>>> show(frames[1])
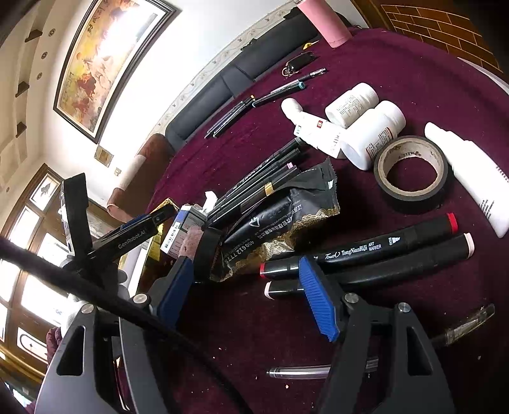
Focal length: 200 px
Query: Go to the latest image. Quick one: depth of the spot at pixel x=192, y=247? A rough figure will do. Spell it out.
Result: Eight inches.
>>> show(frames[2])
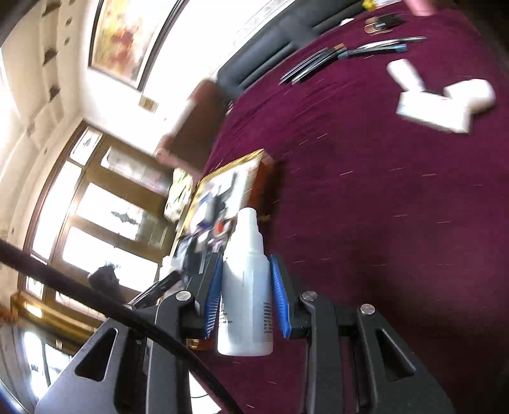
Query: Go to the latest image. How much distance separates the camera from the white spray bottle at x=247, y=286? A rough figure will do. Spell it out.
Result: Four inches.
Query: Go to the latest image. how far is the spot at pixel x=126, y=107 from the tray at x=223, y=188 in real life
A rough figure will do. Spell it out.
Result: One hundred ten inches.
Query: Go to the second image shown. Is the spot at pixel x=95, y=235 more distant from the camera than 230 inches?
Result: No.
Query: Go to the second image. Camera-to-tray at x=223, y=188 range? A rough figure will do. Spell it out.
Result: Thirteen inches.
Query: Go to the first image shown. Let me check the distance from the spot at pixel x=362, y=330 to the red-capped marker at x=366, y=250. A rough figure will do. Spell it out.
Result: Two inches.
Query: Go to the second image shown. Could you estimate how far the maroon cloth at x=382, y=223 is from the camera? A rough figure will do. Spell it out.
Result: Five inches.
